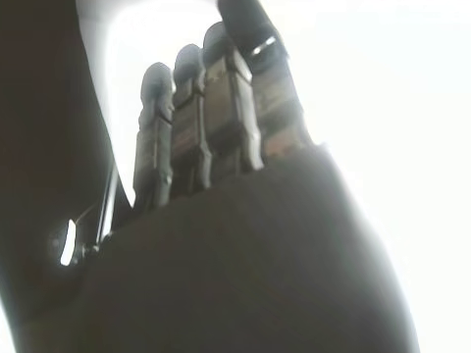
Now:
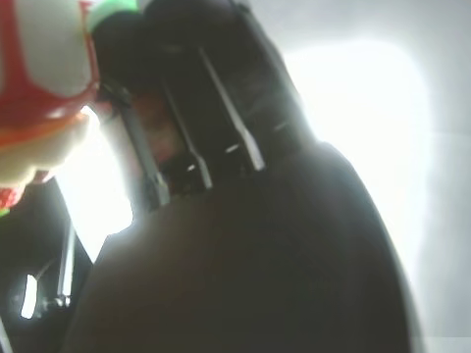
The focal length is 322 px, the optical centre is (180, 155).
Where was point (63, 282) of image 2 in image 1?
[102, 230]
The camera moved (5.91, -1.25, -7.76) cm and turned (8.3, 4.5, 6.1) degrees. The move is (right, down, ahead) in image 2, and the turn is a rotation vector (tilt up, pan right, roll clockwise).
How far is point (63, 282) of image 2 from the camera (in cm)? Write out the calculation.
In image 1: (102, 230)
Lens distortion: small
With the camera's turn undone = (102, 230) rotated by (-8.3, -4.5, -6.1) degrees = (82, 294)
Parallax in x = 82 - 63 = 19 px
Pixels from centre = 82 - 180 = -98 px
Depth = (focal length * move right - pixels from centre * move ahead) / parallax = (322 * 5.91 - (-98) * (-7.76)) / 19 = (1903.02 - 760.48) / 19 = 1142.54 / 19 = 60.1 cm
